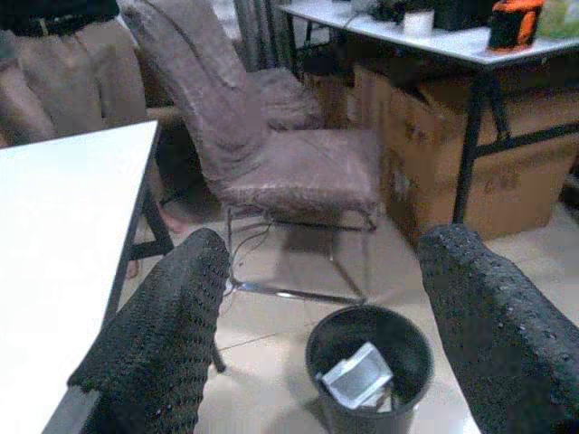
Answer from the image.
Measured from the camera, the spot at (405, 155) is 118 centimeters away.
The depth of the spot at (422, 198) is 113 centimeters.
From the camera's viewpoint, the closer of the spot at (412, 121) and the spot at (174, 20) is the spot at (174, 20).
Judging by eye, the spot at (66, 79) is 100 centimeters from the camera.
Measured from the camera, the spot at (390, 98) is 119 centimeters away.
Taking depth into account, the spot at (422, 198) and the spot at (412, 121) are 23 centimeters apart.
The estimated depth of the spot at (213, 57) from the camera is 98 centimeters.
